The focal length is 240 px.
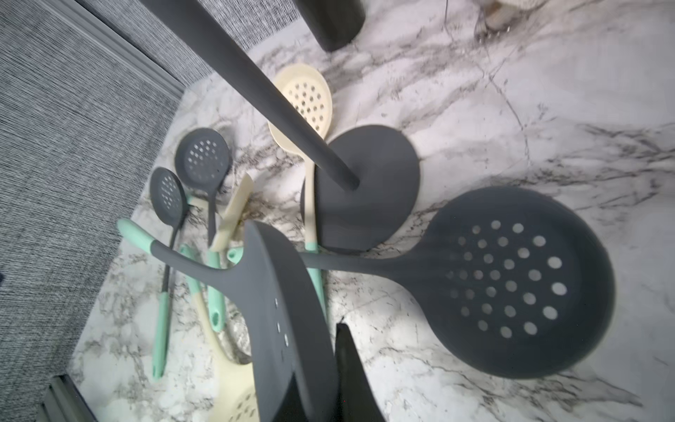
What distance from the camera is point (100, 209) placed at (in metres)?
0.617

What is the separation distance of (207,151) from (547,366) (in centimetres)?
47.2

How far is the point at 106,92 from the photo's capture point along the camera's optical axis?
0.630 m

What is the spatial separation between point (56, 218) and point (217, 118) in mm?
444

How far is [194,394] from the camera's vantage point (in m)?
0.281

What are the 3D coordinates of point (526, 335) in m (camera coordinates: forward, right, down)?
(0.141, 0.118, 0.073)

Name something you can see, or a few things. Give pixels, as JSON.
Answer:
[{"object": "skimmer", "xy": [284, 310]}]

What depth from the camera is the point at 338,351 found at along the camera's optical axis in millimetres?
77

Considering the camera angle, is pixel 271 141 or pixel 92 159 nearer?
pixel 271 141

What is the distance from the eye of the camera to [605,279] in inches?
4.92

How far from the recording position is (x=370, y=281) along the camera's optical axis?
8.43 inches

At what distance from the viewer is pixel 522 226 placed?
160 mm

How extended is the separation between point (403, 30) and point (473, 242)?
10.74 inches

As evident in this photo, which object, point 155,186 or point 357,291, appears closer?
point 357,291

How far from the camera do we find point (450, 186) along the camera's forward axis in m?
0.205

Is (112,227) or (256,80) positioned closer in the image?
(256,80)

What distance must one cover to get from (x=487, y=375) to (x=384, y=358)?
0.227 ft

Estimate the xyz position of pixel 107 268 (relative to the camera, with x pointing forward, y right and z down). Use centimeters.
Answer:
(62.3, -58.6, 15.8)
